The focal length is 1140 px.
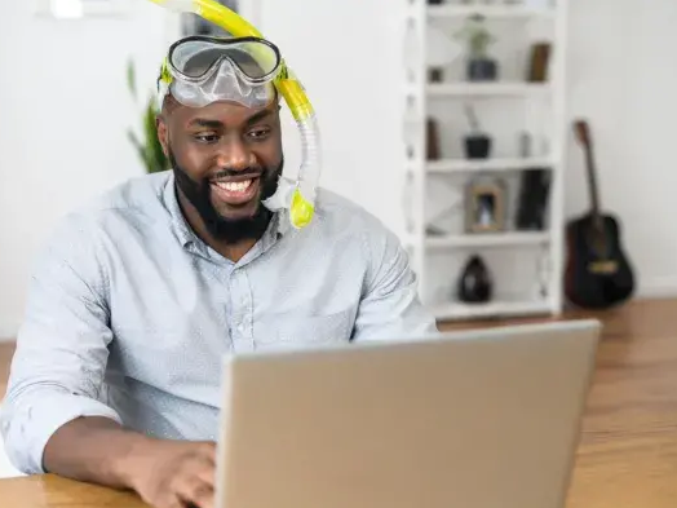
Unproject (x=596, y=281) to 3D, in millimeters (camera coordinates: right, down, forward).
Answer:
(1271, 134, 5651)

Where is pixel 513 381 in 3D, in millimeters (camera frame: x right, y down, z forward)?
(143, 104, 932)

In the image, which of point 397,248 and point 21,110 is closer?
point 397,248

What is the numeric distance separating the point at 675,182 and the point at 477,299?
139 cm

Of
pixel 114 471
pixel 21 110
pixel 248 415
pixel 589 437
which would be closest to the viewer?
pixel 248 415

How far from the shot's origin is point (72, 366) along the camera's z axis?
1508 mm

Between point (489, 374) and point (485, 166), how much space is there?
4575 millimetres

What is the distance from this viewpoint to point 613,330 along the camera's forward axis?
5272 millimetres

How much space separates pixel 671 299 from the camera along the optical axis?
6069 mm

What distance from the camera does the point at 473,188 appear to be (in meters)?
5.60

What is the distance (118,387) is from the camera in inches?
68.8

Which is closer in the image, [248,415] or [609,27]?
[248,415]

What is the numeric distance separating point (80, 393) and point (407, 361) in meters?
0.74

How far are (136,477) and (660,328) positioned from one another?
14.6ft

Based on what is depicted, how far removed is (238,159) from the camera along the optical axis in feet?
5.46

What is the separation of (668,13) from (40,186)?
332 cm

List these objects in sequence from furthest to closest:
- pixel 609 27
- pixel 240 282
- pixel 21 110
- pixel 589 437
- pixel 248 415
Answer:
pixel 609 27 → pixel 21 110 → pixel 240 282 → pixel 589 437 → pixel 248 415

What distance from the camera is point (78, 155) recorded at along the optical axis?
505cm

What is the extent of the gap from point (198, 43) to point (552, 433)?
0.92 meters

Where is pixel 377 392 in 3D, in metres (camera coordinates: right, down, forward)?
(0.03, 0.11, 0.88)

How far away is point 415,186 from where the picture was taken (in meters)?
5.39

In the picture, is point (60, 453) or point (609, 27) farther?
point (609, 27)

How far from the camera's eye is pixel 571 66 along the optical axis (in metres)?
5.87
